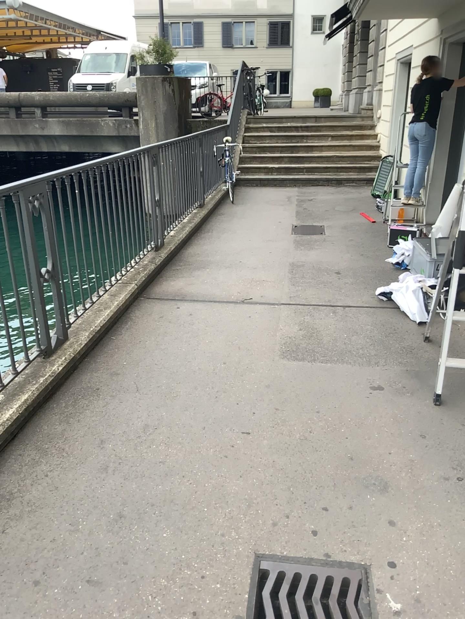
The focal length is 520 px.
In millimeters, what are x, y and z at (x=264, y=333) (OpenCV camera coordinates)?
(228, 218, 3621)

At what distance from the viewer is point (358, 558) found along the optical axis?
6.12 feet

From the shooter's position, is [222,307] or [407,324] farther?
[222,307]

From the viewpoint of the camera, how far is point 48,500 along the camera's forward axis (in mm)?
2121

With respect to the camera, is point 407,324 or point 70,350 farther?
point 407,324

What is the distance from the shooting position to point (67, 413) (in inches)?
106

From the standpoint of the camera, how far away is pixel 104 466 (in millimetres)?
2314

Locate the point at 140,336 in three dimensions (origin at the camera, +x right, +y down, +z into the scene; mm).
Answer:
(-634, 233, 3590)

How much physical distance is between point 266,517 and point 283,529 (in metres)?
0.08

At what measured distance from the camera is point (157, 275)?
4.79 metres

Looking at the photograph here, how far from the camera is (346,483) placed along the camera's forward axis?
2215mm

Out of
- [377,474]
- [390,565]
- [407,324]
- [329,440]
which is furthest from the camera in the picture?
[407,324]

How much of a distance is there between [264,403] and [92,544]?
1.17 meters

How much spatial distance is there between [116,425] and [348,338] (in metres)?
1.71

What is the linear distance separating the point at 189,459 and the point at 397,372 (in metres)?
1.42

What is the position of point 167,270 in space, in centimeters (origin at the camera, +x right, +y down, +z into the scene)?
(-61, -30, 488)

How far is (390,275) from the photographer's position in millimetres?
4758

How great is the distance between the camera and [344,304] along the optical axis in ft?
13.5

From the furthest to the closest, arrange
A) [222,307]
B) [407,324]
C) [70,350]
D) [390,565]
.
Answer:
[222,307]
[407,324]
[70,350]
[390,565]

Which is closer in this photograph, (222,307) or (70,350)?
(70,350)

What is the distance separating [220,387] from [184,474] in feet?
2.46

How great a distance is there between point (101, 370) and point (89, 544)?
4.40 ft

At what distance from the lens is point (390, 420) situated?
2623 millimetres
